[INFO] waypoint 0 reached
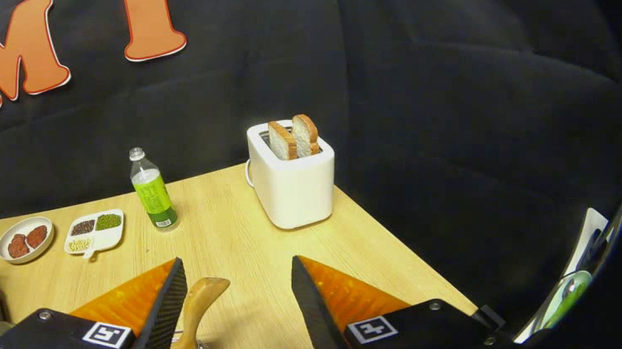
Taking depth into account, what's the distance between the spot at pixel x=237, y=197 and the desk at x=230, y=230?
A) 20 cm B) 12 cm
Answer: B
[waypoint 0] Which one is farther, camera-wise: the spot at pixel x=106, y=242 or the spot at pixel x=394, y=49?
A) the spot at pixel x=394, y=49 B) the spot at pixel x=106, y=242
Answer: A
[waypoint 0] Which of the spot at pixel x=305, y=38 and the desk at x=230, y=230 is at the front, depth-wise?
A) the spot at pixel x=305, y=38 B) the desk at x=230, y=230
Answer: B
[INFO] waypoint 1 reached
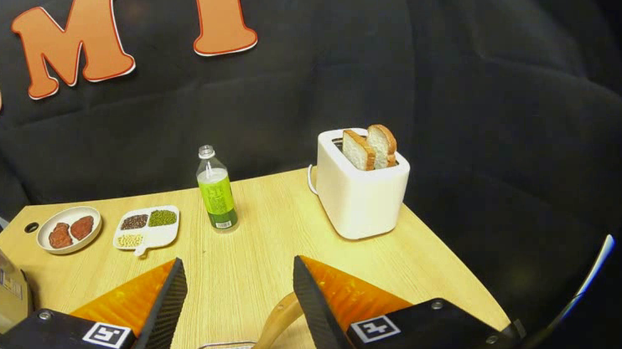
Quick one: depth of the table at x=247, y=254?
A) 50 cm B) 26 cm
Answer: A
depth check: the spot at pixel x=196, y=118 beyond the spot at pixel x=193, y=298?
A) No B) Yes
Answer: B
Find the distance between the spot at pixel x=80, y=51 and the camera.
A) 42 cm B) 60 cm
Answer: A
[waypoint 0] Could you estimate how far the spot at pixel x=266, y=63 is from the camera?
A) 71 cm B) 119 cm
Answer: A
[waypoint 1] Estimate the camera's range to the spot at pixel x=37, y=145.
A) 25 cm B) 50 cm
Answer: B
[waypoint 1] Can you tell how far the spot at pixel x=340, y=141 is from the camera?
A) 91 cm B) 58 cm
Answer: B
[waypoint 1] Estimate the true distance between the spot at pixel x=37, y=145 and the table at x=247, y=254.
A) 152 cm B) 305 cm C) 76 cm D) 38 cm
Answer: C
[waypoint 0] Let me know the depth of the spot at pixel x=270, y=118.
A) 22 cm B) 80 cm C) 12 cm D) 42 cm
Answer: B
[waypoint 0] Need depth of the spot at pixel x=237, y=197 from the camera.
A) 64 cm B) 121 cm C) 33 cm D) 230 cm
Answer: A
